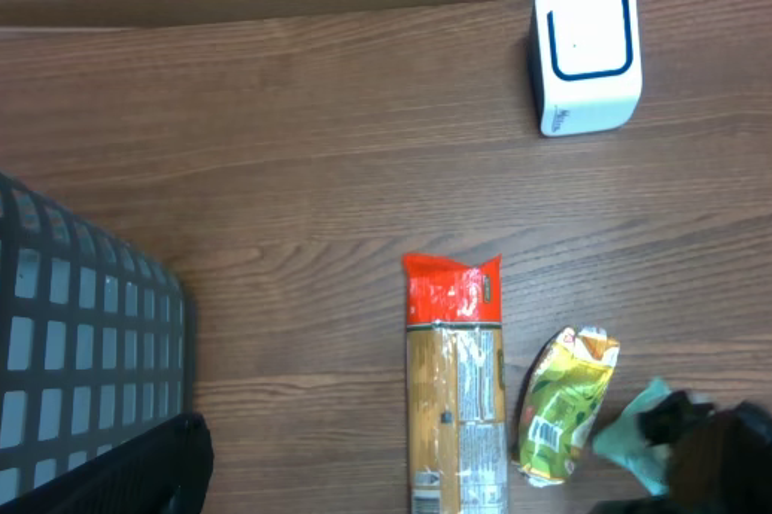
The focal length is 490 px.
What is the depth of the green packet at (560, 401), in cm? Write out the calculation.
True size ≈ 13.4 cm
Edges: (530, 482), (589, 328)
Apparent size = sqrt((589 - 530)^2 + (482 - 328)^2) = 165 px
Distance from the camera = focal length * true size / apparent size = 490 * 13.4 / 165 = 39.8 cm
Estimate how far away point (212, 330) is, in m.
0.454
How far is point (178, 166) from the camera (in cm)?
48.7
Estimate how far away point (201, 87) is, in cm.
50.4
